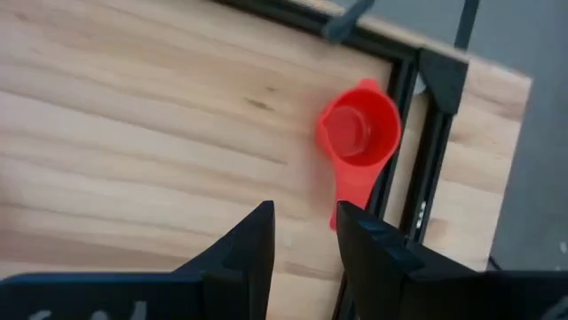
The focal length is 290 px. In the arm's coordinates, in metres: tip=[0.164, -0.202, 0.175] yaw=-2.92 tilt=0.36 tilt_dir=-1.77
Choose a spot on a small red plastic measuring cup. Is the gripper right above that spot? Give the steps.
Small red plastic measuring cup: pixel (360, 133)
Spot straight below the gripper: (264, 174)
Offset right in the image ≈ 0.104 m
Offset up in the image ≈ 0.042 m
Image right, in the arm's axes = (cos(yaw), sin(yaw)) = (cos(-2.92), sin(-2.92)) = (-0.976, -0.220)
Image up, in the arm's axes = (-sin(yaw), cos(yaw)) = (0.220, -0.976)
Move = offset right × image right + offset up × image up = 0.104 × (-0.976, -0.220) + 0.042 × (0.220, -0.976) = (-0.092, -0.064) m
Target = tip + move = (0.164, -0.202) + (-0.092, -0.064) = (0.072, -0.266) m
Distance to move = √((-0.092)² + (-0.064)²) = 0.112 m
Lined up (within 0.02 m)? 0.112 ≥ 0.02, so no
